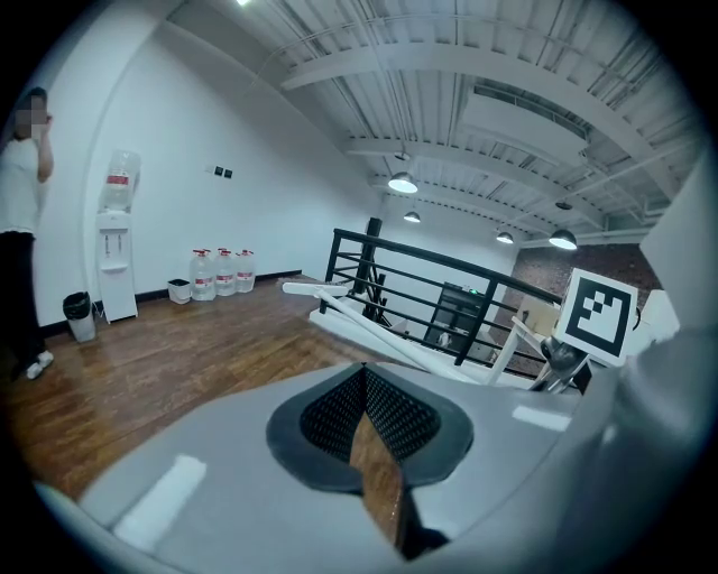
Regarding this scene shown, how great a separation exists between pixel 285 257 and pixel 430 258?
237.4 cm

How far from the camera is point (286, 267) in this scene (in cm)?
287.2

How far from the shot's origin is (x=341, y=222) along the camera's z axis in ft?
13.421

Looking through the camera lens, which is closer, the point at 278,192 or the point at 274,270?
the point at 278,192

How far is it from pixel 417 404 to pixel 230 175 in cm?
244.8

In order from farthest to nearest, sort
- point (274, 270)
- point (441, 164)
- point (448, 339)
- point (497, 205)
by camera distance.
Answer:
point (448, 339), point (497, 205), point (441, 164), point (274, 270)

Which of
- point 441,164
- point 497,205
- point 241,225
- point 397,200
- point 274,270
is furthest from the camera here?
point 397,200

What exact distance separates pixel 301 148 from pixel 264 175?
0.833 m

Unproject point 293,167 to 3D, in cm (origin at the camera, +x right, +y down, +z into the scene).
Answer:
(-106.6, -179.0, 223.7)

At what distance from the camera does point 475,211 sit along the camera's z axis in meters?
4.840

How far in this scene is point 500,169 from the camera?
7.083 ft

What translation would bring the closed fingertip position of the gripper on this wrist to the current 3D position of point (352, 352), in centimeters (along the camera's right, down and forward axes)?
(-8.7, 56.1, 130.3)

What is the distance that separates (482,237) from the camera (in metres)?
5.215

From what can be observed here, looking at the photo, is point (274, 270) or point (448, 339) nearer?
point (274, 270)

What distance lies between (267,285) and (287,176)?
5.523ft

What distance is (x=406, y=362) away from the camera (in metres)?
1.401

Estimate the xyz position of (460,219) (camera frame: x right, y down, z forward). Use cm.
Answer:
(355.4, -228.6, 541.2)

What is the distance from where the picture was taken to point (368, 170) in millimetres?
4391

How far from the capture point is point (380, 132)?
2602 millimetres

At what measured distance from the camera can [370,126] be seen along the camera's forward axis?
246.3cm

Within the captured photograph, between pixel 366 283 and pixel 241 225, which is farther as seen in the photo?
pixel 241 225

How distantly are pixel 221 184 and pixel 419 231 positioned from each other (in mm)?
5900

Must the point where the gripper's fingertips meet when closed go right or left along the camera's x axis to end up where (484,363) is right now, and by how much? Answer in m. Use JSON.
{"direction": "right", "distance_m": 1.090}

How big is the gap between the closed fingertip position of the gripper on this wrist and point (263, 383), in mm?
1112

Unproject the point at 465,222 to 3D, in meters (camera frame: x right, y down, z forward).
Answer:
(3.706, -2.159, 5.372)

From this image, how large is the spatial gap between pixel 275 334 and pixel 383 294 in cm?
473.1

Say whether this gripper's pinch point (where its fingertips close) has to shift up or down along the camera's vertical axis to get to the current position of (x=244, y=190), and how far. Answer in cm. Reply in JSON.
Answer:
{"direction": "up", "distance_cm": 120.3}
